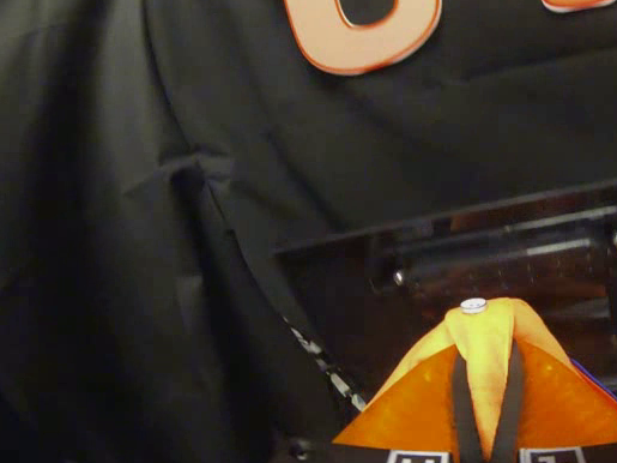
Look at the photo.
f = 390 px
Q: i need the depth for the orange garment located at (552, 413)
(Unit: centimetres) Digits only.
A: 8.2
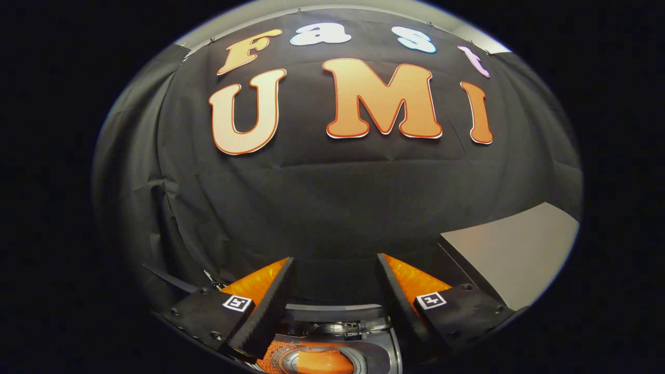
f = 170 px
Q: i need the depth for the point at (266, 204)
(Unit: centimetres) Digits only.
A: 54.9
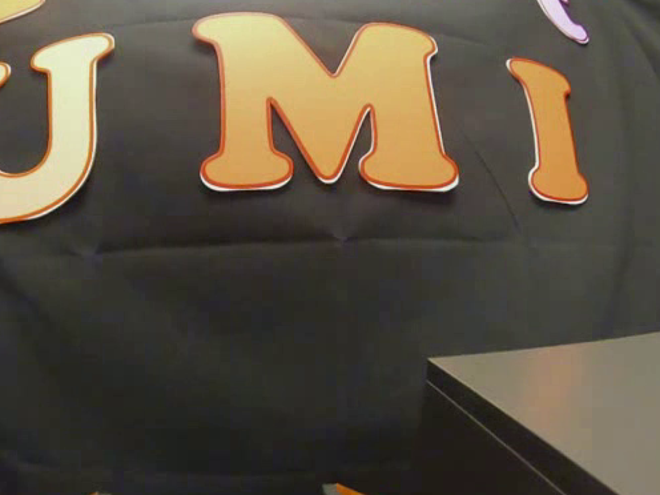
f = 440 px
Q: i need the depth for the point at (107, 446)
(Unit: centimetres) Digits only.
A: 53.1
